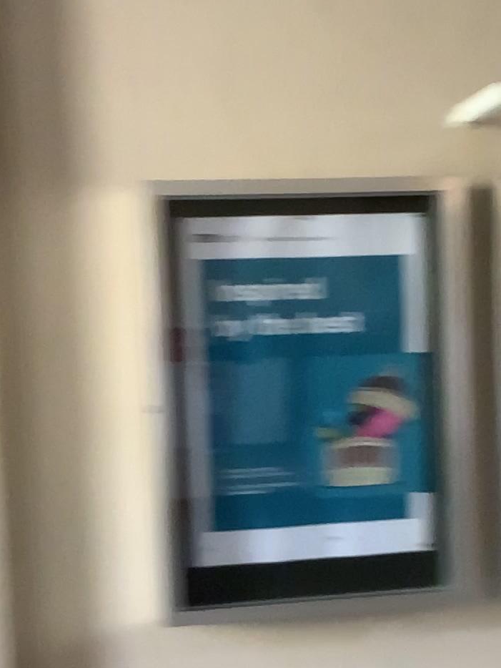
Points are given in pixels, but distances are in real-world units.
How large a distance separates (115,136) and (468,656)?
2.26 meters

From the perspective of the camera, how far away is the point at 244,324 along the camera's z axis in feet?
12.9

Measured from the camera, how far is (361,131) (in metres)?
4.13

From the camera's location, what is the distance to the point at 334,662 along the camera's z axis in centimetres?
407

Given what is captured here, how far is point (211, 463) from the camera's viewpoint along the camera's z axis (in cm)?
390

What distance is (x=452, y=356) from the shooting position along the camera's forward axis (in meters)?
4.15

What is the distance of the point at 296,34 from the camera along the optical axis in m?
4.08

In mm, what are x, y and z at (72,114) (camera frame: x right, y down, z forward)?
(-593, -722, 3898)

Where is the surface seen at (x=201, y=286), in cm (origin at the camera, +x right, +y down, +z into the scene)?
(-17, -16, 390)

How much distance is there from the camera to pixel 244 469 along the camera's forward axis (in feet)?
12.9

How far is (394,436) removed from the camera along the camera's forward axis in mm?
4061

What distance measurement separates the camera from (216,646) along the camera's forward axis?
3975 mm

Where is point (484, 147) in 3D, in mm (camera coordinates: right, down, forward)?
(846, -668, 4244)
